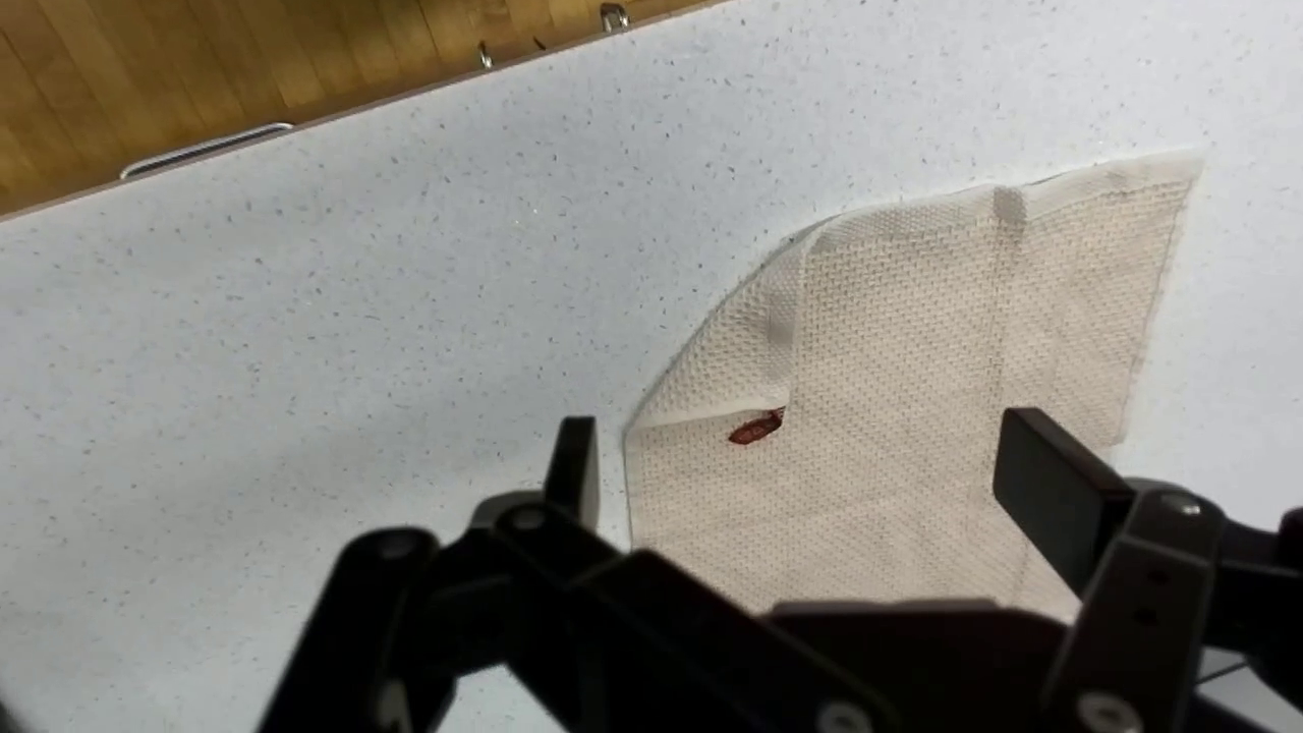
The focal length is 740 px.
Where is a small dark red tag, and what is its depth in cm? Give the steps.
Location: (755, 427)
Edge pixels: (731, 442), (783, 415)
Size in the image = √((783 - 731)² + (442 - 415)²) = 59 px
Actual size ≈ 3.4 cm
Distance from the camera = focal length × actual size / size in the image = 740 × 3.4 / 59 = 42.6 cm
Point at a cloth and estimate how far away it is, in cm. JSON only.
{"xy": [896, 357], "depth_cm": 43.7}
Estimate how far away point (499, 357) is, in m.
0.387
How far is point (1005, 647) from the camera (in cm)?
8.6
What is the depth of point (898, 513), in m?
0.488
